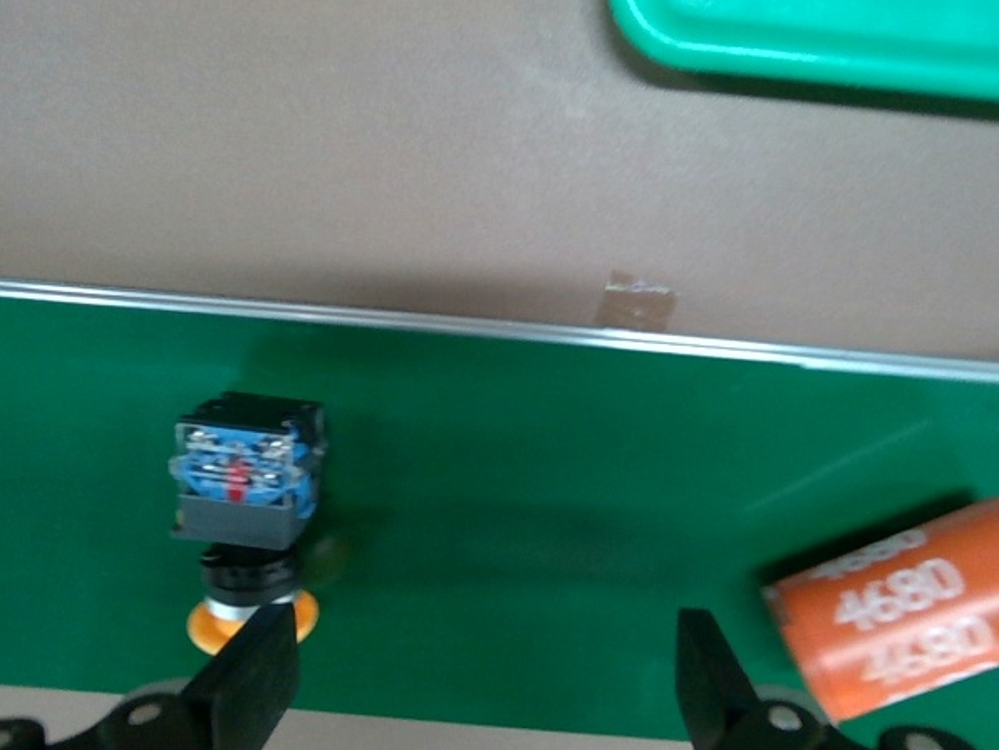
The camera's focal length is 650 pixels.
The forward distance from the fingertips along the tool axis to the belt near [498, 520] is 5 centimeters.
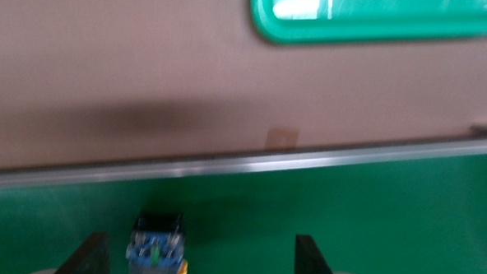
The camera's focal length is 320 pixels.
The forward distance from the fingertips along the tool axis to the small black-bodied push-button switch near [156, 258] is 5 centimeters.
